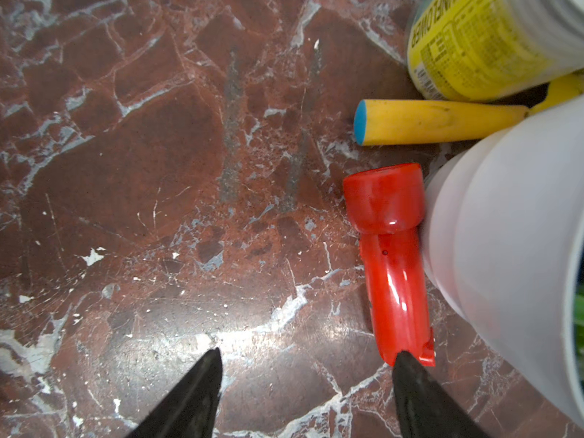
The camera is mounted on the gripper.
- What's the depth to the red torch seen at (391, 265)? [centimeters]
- 14.2 cm.
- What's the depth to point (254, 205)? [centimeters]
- 17.1 cm.
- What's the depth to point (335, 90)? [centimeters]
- 16.5 cm.
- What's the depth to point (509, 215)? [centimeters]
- 8.2 cm.
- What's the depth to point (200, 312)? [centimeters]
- 17.7 cm.
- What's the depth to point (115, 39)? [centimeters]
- 15.7 cm.
